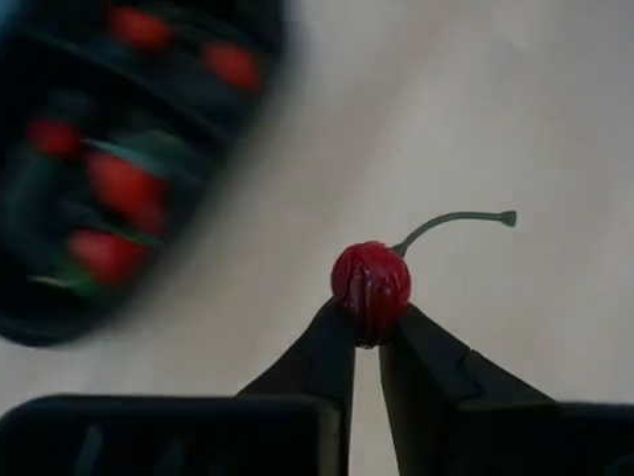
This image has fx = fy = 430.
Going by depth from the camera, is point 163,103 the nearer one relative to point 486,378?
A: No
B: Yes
A

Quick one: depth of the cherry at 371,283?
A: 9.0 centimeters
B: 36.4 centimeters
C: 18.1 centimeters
A

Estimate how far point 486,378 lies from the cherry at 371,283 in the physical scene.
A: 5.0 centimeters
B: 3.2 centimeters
B

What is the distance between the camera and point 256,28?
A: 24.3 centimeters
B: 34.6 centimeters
A

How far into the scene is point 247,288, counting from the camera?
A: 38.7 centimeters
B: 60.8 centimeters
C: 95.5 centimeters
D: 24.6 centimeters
D

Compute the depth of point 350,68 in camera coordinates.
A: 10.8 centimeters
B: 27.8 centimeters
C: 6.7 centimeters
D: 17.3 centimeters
B

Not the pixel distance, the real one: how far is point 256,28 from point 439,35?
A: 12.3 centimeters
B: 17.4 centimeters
A

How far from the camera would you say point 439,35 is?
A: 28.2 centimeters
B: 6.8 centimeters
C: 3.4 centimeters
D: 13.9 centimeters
A

